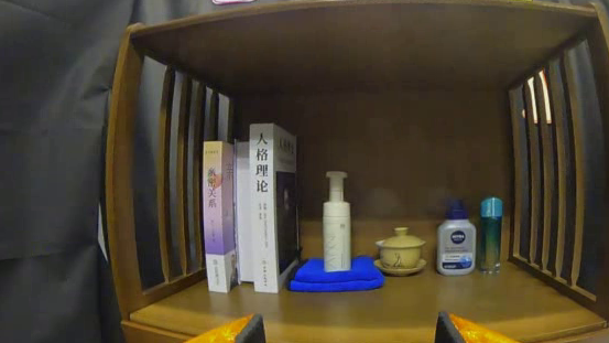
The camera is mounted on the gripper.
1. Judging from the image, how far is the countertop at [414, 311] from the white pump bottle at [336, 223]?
Approx. 20.8 centimetres
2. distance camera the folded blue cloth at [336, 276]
Approx. 49.1 centimetres
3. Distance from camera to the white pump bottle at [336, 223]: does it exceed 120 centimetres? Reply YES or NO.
NO
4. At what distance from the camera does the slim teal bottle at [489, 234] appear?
Approx. 51.7 centimetres
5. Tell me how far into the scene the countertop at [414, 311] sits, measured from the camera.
Approx. 38.8 centimetres
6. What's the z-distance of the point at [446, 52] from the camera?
Approx. 43.8 centimetres
